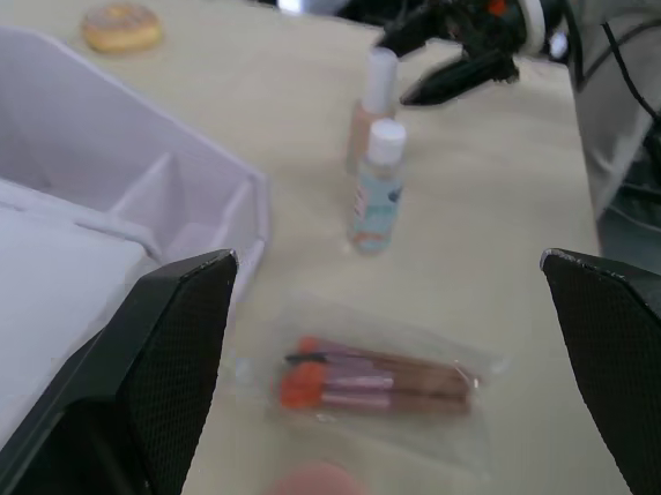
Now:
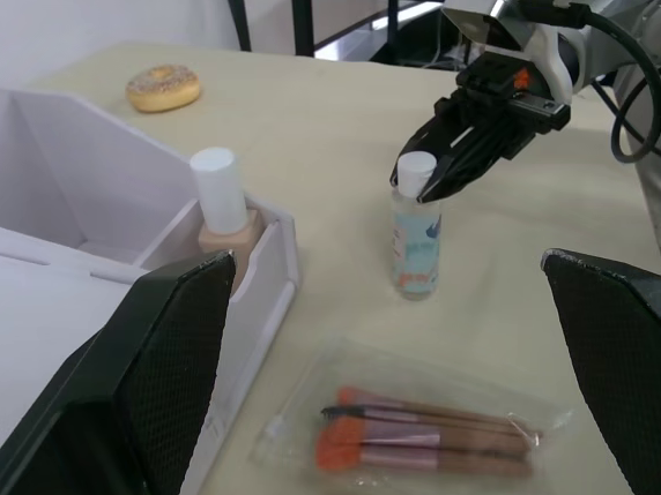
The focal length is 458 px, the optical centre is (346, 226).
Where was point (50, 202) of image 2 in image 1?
[11, 146]
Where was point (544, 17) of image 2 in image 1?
moved
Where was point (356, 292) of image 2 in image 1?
[319, 249]
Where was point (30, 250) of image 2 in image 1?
[11, 197]
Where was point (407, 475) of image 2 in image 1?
[362, 413]
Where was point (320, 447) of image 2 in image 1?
[285, 388]
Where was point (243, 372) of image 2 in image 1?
hidden
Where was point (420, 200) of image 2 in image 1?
[386, 166]
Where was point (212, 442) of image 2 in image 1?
hidden
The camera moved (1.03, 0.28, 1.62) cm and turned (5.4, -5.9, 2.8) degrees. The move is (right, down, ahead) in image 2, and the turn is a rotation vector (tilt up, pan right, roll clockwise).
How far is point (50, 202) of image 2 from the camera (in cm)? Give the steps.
In image 1: (11, 146)
Lens distortion: small
Corrected for the turn = (11, 146) rotated by (-5.4, 5.9, -2.8) degrees = (79, 208)
Shift in x = 79 - 50 = 29 px
Pixels from centre = 79 - 346 = -267 px
Depth = (focal length × move right - pixels from centre × move ahead) / shift = (458 × 1.03 - (-267) × 1.62) / 29 = (471.74 - (-432.54)) / 29 = 904.28 / 29 = 31.2 cm
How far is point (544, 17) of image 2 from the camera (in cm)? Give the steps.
In image 1: it moved, so can't triangulate
Depth ≈ 24.6 cm
